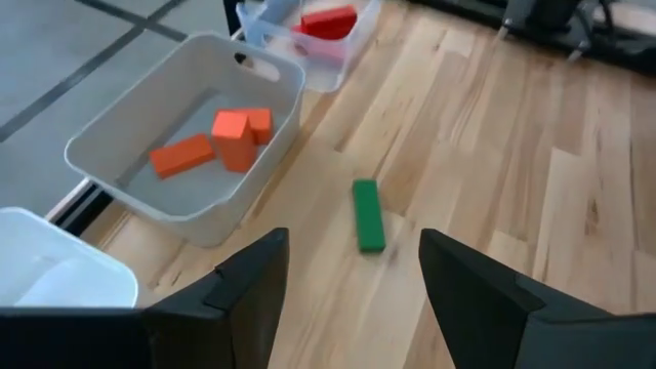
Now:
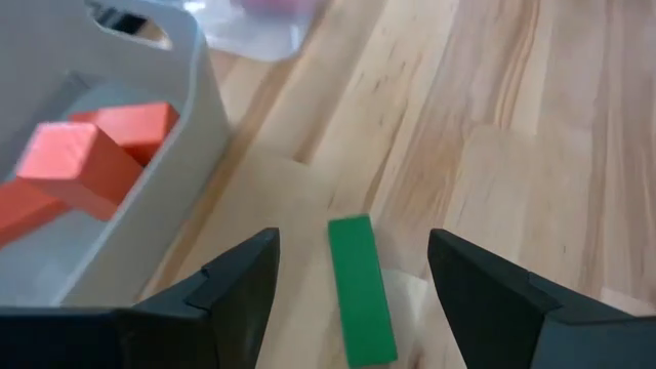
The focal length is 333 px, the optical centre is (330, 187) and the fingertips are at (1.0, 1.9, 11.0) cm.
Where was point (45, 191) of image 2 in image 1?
[212, 145]
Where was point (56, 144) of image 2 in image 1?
[229, 121]
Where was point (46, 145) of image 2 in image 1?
[224, 120]
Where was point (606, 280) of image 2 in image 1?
[497, 226]
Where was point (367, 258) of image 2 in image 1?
[374, 200]
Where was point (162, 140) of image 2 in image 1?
[271, 130]
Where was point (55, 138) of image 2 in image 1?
[228, 118]
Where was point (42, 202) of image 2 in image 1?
[207, 151]
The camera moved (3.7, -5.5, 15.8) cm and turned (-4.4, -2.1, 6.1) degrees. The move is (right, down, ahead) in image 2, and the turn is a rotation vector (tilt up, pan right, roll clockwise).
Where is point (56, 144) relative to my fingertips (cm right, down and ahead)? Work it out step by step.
In image 1: (229, 121)
Lens distortion: small
Corrected for the turn = (229, 121) rotated by (4.4, 2.1, -6.1) degrees = (233, 106)
Disparity in x = 233 - 56 = 177 px
Pixels from centre = 233 - 330 = -97 px
Depth = (focal length * move right - pixels from centre * move ahead) / disparity = (333 * 3.7 - (-97) * 15.8) / 177 = (1232.1 - (-1532.6)) / 177 = 2764.7 / 177 = 15.6 cm
Right of the camera ≈ -13.0 cm
Down from the camera ≈ -2.1 cm
From the fingertips = (right, down, depth) - fingertips = (-13.0, -2.1, 15.6) - (1.0, 1.9, 11.0) = (-14.0, -4.0, 4.6) cm
If I closed now, would that point be between the fingertips? no
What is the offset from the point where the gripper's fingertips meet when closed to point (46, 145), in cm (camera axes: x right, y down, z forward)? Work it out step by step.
In image 1: (224, 120)
Lens distortion: small
Corrected for the turn = (224, 120) rotated by (4.4, 2.1, -6.1) degrees = (228, 105)
Disparity in x = 228 - 46 = 182 px
Pixels from centre = 228 - 330 = -102 px
Depth = (focal length * move right - pixels from centre * move ahead) / disparity = (333 * 3.7 - (-102) * 15.8) / 182 = (1232.1 - (-1611.6)) / 182 = 2843.7 / 182 = 15.6 cm
Right of the camera ≈ -13.5 cm
Down from the camera ≈ -2.0 cm
From the fingertips = (right, down, depth) - fingertips = (-13.5, -2.0, 15.6) - (1.0, 1.9, 11.0) = (-14.5, -3.9, 4.6) cm
If I closed now, would that point be between the fingertips? no
